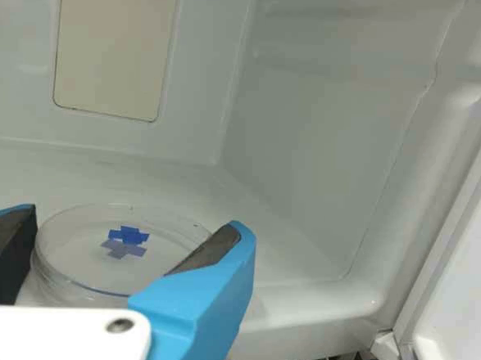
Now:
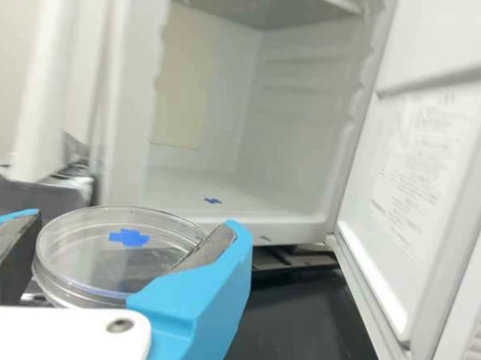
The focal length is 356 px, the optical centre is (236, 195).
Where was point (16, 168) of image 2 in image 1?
out of view
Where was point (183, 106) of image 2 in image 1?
[126, 44]
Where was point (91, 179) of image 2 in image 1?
out of view
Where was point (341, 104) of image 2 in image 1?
[450, 37]
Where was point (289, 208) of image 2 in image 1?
[301, 261]
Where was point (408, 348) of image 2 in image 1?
out of view
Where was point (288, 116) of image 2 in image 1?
[316, 70]
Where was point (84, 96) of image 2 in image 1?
out of view
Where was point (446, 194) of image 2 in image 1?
out of view
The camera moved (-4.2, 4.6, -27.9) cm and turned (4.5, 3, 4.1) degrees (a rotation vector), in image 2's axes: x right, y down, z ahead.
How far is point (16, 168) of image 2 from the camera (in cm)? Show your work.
In image 1: out of view, so can't triangulate
Estimated depth ≈ 30.6 cm
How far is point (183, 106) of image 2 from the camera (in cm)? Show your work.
In image 1: (126, 44)
Lens distortion: small
Without the rotation = (126, 44) rotated by (-4.5, -3, -4.1) degrees = (99, 82)
Disparity in x = 99 − 183 = -84 px
Pixels from centre = 99 − 236 = -137 px
Depth = (focal length × move right − pixels from centre × move ahead) ÷ disparity = (356 × (-4.2) − (-137) × (-27.9)) ÷ (-84) = (-1495.2 − 3822.3) ÷ (-84) = -5317.5 ÷ (-84) = 63.3 cm
